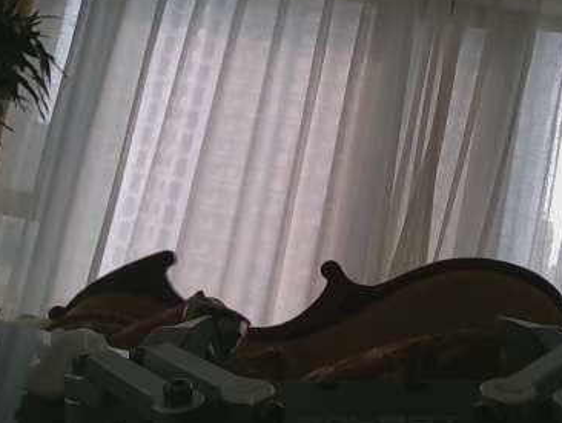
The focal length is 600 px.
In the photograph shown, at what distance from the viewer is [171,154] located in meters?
2.69

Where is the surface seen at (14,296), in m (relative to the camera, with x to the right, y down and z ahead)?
(-1.170, 0.371, 2.755)

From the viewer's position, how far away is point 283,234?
255.5 cm

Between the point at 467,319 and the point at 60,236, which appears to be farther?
the point at 60,236

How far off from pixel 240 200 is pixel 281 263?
0.33m

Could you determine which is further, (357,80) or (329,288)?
(357,80)

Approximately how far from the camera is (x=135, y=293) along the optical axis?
2002 millimetres

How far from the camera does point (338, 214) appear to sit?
99.27 inches

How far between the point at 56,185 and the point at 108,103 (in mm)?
434

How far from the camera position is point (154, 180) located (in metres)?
2.69

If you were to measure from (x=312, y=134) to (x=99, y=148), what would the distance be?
96.7 cm

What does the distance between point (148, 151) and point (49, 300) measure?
774 millimetres

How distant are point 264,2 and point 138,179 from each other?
38.24 inches

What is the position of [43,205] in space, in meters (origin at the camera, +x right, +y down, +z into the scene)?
(-1.058, -0.030, 2.777)

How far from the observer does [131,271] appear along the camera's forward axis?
6.679 feet

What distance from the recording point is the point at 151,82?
108.28 inches

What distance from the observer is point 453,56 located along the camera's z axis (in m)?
2.51

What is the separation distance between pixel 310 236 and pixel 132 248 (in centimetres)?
77.9

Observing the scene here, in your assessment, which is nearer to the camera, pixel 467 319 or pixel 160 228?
pixel 467 319

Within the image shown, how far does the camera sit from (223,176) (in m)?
2.63

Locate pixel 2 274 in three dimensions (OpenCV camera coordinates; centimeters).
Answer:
(-123.7, 27.8, 278.2)
